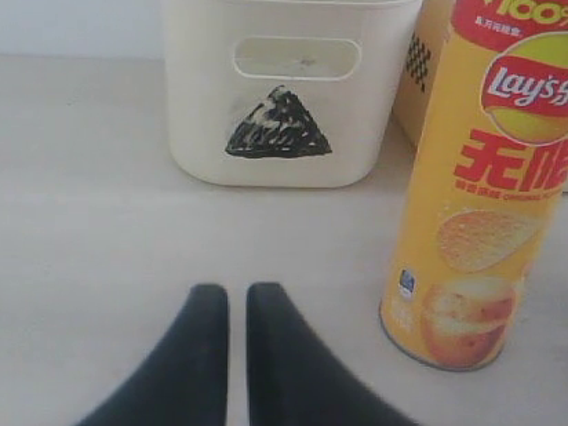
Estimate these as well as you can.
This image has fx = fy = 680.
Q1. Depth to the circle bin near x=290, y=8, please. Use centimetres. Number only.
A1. 38.5

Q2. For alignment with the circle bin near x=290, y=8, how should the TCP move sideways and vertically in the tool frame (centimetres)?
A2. 2.7 to the right, then 2.5 up

